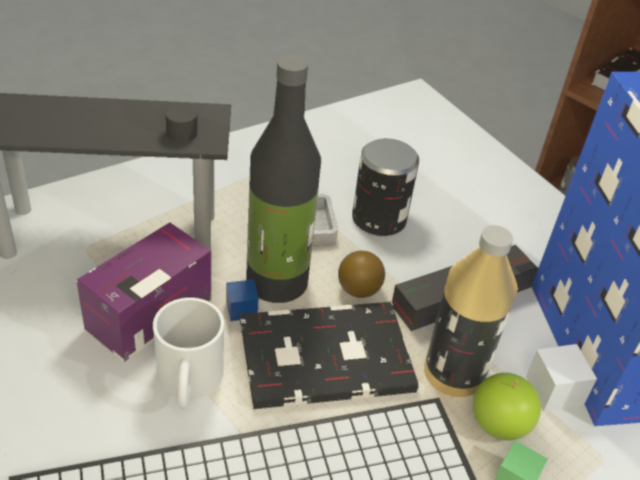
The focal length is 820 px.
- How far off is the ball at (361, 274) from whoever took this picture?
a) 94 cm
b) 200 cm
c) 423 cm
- a)
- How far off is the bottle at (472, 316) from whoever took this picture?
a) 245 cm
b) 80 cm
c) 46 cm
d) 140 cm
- b)
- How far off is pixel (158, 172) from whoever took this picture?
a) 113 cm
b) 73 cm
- a)
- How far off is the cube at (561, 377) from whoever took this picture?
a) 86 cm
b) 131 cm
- a)
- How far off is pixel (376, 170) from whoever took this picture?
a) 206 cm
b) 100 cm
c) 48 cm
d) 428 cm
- b)
